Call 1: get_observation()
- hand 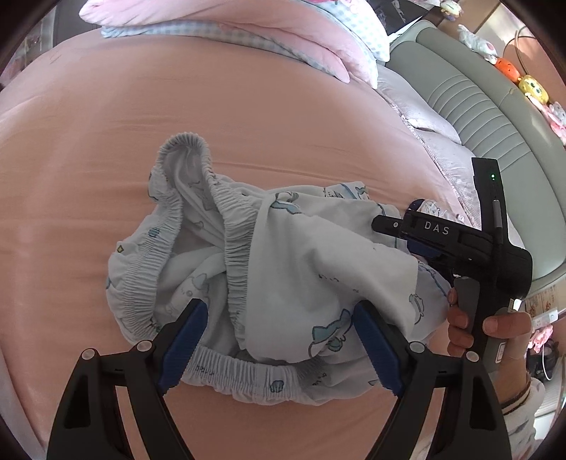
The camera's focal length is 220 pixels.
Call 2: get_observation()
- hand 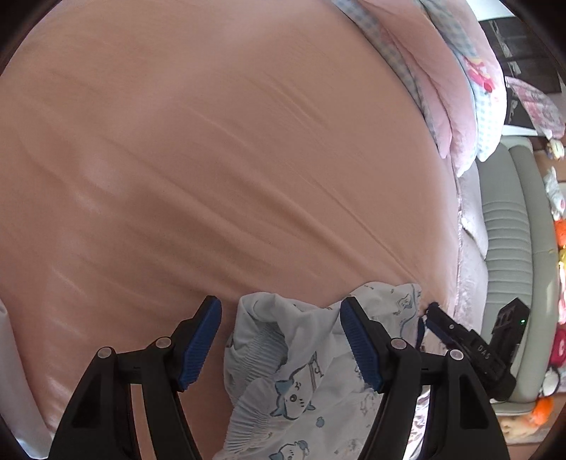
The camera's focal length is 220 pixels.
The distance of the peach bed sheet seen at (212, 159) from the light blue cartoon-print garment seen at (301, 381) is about 14.3 centimeters.
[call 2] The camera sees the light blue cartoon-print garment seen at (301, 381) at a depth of 10.1 centimeters.
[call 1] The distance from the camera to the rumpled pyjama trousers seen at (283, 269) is 10.9 centimeters.
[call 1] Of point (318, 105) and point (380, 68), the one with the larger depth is point (380, 68).
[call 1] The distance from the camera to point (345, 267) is 9.8 centimeters.
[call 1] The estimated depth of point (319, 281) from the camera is 10.5 centimeters.
